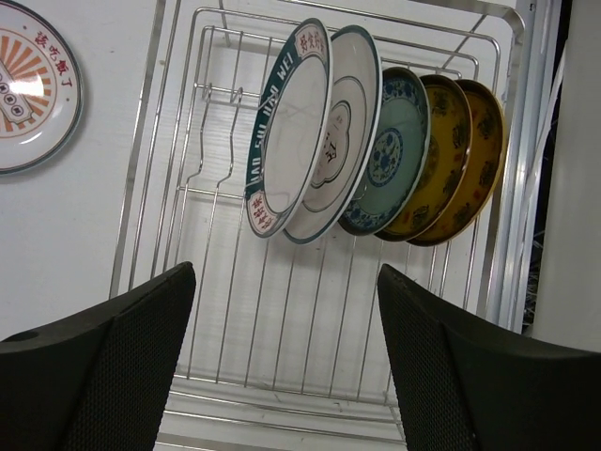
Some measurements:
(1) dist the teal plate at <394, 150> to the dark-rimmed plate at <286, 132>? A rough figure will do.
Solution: 4 inches
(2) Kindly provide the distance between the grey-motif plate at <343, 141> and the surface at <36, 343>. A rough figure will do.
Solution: 10 inches
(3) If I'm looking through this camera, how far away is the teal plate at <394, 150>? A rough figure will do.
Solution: 13 inches
